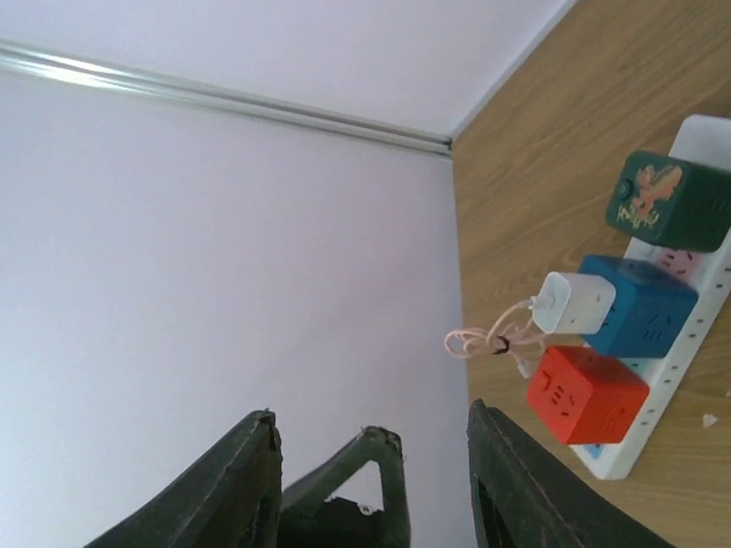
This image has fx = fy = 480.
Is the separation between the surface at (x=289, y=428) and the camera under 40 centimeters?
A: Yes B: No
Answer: B
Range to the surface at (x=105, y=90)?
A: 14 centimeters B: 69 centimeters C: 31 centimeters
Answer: B
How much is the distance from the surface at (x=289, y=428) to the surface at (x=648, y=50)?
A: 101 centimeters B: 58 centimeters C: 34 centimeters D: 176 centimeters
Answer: B
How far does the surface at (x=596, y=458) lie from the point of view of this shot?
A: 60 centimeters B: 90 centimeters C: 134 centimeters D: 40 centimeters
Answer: D
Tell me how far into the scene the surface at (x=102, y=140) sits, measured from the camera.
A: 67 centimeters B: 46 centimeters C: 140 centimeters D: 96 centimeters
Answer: A
